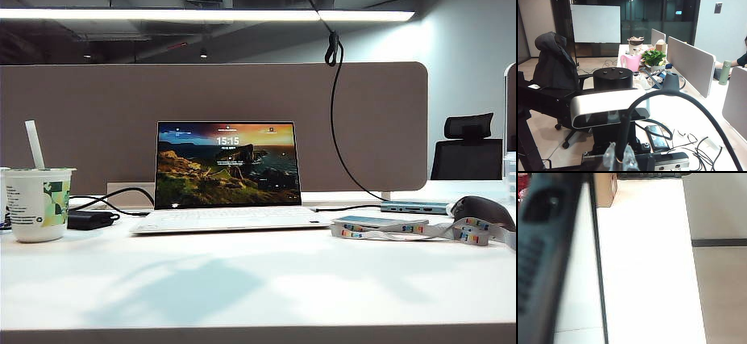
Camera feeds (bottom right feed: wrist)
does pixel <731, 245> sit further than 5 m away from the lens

no

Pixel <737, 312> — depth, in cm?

204.9 cm

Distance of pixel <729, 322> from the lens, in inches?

78.1 in

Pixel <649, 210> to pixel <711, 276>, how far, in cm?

120.5 cm

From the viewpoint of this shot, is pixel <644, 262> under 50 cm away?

no

